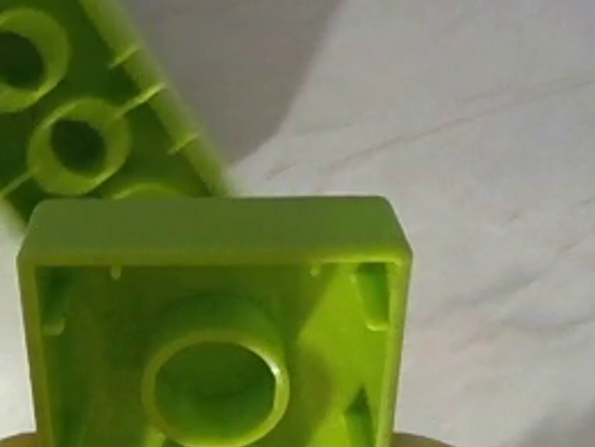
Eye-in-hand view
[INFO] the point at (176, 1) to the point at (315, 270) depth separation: 7.1 centimetres
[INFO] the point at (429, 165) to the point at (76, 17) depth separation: 4.5 centimetres
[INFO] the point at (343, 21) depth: 15.8 centimetres
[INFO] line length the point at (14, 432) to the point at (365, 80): 9.2 centimetres
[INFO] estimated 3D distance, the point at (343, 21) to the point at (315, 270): 9.0 centimetres
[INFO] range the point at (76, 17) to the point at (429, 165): 7.5 centimetres
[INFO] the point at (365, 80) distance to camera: 16.3 centimetres
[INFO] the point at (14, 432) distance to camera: 16.7 centimetres
